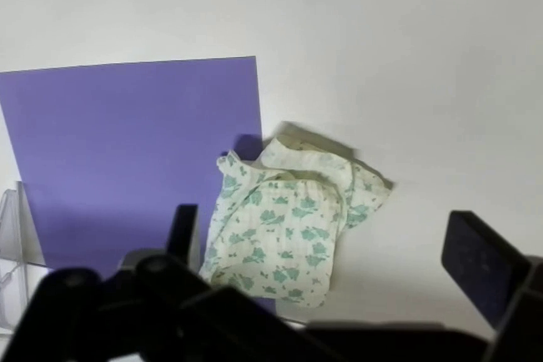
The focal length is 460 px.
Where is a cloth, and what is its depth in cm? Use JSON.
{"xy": [303, 195], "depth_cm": 41.9}
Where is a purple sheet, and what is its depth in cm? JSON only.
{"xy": [123, 128], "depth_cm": 45.2}
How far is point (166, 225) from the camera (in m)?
0.486
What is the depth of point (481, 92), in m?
0.400
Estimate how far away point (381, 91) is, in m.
0.410
